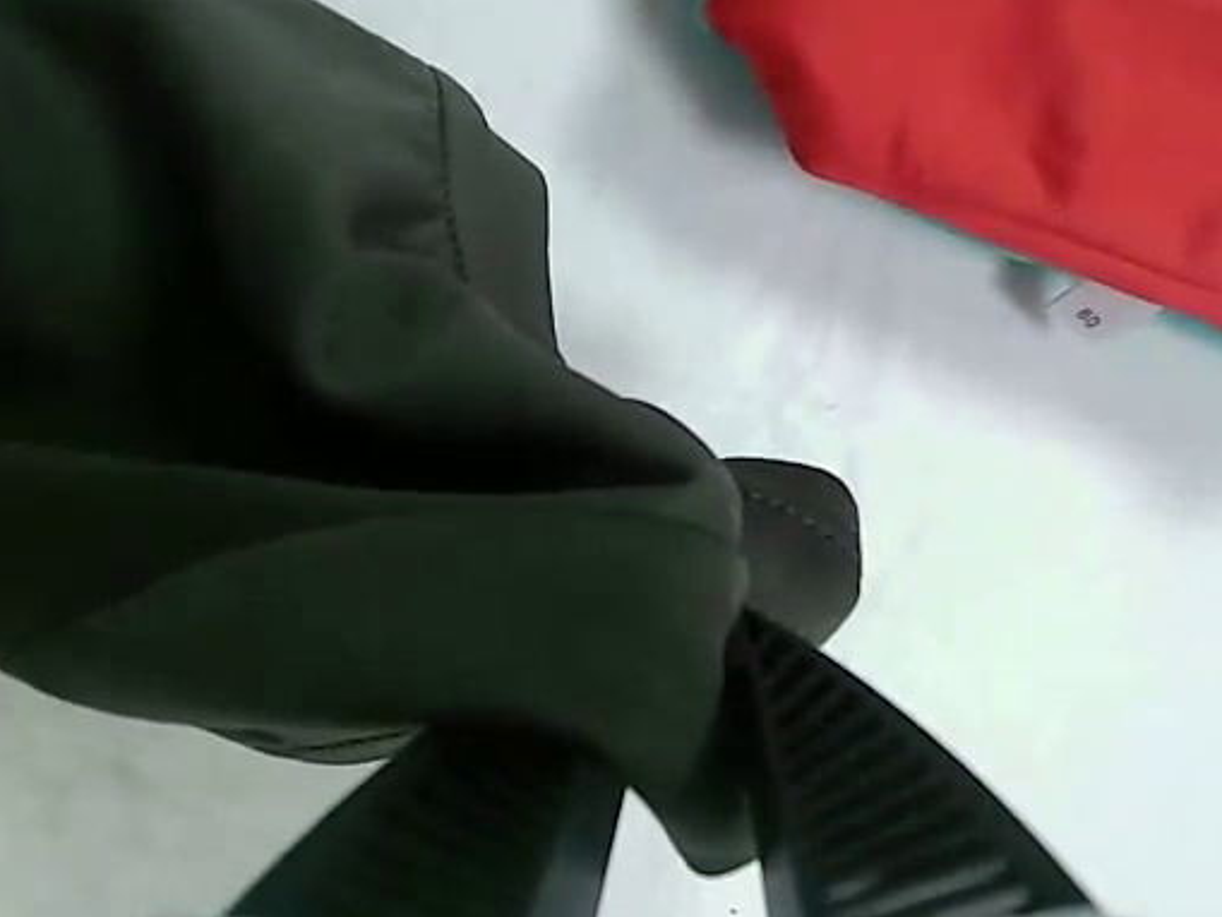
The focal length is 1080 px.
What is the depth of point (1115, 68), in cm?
18.6
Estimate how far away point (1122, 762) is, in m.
0.225
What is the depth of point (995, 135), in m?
0.184
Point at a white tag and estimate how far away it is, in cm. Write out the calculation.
Pixel: (1091, 308)
Edges: (1057, 296), (1136, 326)
Span in the image = √((1136 - 1057)² + (326 - 296)²) = 85 px
Real span ≈ 1.7 cm
Depth = focal length × real span / span in the image = 1080 × 1.7 / 85 = 21.6 cm
